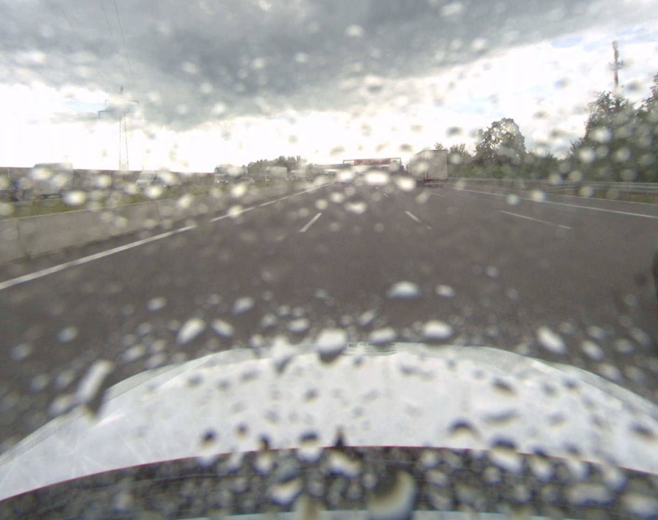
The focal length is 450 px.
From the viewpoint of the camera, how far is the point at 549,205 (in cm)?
1976

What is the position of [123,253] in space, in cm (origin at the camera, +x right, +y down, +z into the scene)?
(-410, -17, 949)

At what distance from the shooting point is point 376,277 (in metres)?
6.74

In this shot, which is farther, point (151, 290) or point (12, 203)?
point (12, 203)

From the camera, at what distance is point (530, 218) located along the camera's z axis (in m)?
14.3

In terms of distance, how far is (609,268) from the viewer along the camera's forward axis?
682 cm

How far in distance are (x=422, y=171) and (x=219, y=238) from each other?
37.0m

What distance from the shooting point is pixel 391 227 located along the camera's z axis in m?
12.8

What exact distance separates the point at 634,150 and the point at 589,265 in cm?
3035

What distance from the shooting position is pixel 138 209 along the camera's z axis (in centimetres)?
1374

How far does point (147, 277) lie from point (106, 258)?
2.33 m

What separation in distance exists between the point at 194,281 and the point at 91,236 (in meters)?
5.83

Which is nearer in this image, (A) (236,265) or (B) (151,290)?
(B) (151,290)

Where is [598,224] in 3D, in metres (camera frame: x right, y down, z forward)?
(7.53, -0.95, 12.36)

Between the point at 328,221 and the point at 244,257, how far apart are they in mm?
6390

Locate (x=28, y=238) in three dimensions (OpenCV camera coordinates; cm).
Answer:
(-592, -49, 939)

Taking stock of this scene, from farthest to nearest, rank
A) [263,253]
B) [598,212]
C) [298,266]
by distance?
1. [598,212]
2. [263,253]
3. [298,266]

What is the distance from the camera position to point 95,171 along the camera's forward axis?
202 feet

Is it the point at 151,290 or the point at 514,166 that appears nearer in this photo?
the point at 151,290

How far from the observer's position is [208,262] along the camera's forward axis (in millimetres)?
8433

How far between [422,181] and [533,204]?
28846 mm

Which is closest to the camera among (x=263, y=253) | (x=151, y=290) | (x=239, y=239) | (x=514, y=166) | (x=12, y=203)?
(x=151, y=290)

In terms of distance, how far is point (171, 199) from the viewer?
16064mm
